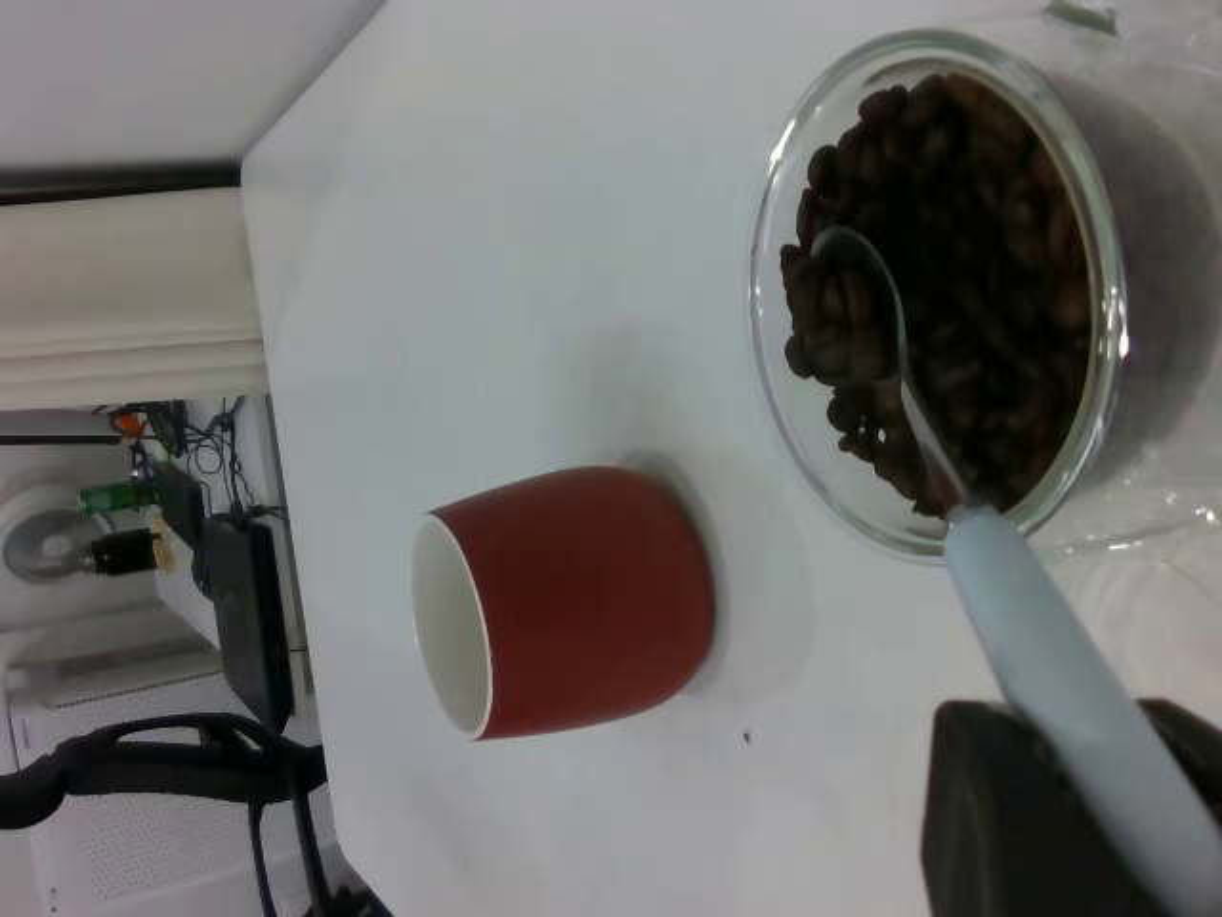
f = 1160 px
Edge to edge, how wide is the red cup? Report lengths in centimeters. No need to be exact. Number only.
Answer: 11
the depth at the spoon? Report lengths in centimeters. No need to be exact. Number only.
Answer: 11
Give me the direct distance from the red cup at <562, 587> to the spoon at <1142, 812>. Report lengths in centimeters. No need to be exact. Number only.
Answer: 27
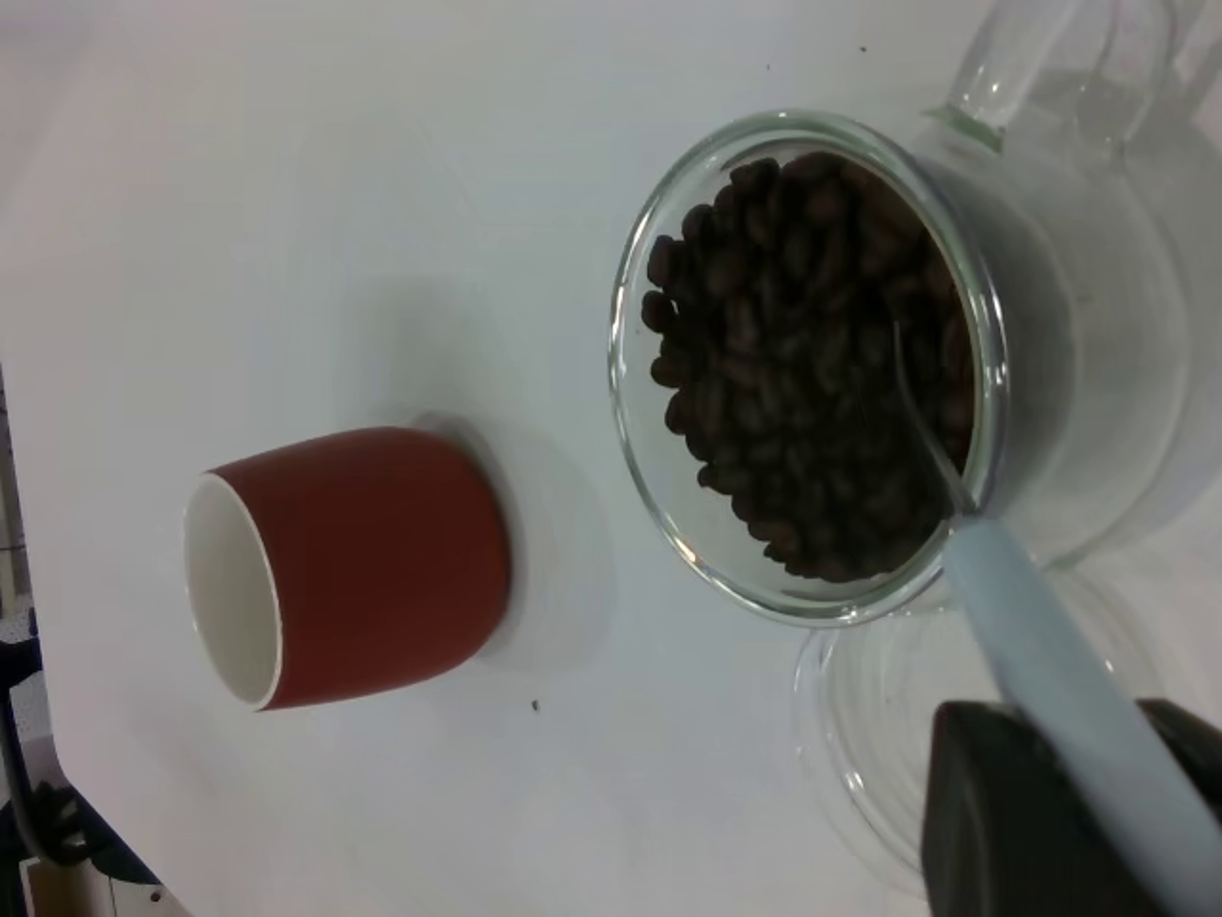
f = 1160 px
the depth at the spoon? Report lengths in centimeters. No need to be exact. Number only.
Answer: 11
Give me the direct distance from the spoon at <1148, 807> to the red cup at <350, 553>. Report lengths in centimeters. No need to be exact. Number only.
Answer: 29
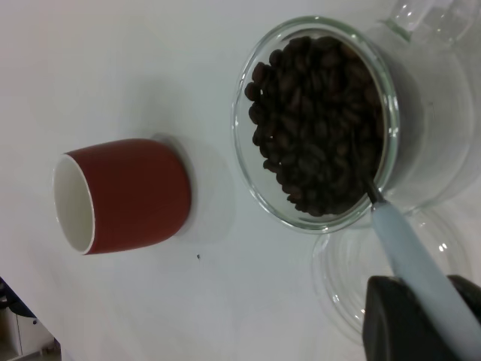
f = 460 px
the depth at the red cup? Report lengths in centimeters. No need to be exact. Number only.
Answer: 35
